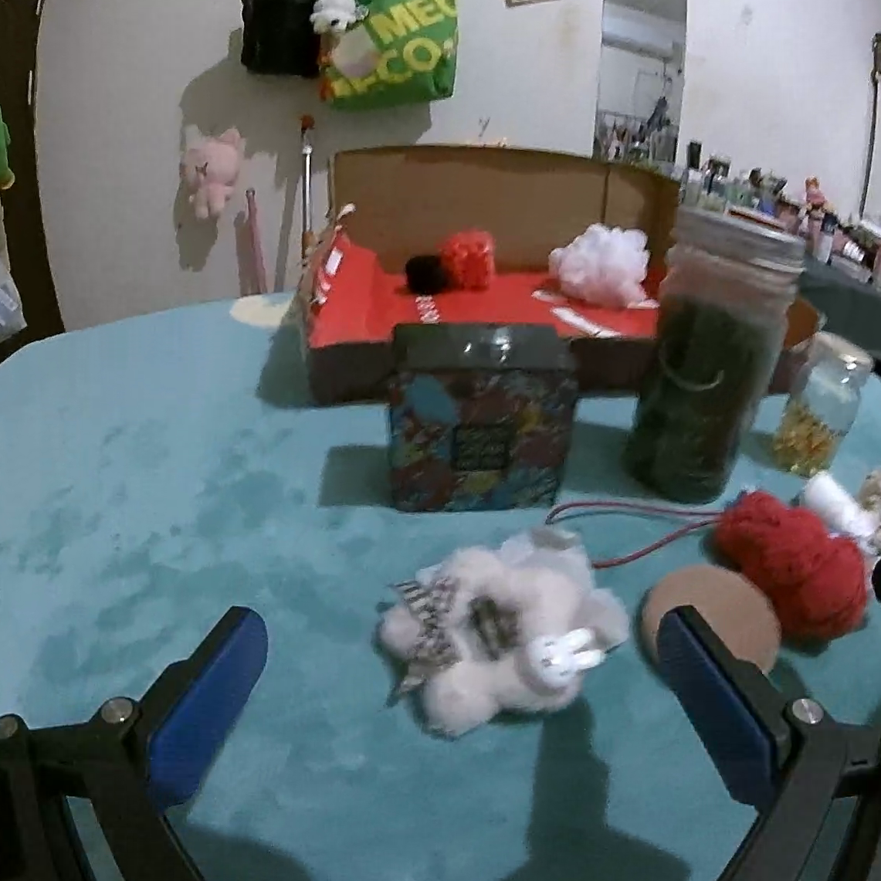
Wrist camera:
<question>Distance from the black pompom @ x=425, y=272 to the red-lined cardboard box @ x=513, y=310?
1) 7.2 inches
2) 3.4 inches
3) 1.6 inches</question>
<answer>2) 3.4 inches</answer>
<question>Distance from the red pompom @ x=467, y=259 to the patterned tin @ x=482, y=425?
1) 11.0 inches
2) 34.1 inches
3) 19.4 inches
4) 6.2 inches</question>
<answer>1) 11.0 inches</answer>
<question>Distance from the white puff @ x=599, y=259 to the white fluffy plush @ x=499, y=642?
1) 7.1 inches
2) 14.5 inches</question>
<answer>2) 14.5 inches</answer>
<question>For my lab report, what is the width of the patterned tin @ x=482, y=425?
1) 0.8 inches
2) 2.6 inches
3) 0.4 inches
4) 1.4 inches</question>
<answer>2) 2.6 inches</answer>
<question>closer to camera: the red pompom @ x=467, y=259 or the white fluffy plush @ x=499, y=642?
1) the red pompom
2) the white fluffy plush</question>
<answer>2) the white fluffy plush</answer>
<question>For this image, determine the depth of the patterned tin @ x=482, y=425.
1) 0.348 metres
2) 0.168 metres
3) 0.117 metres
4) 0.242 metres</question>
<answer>2) 0.168 metres</answer>
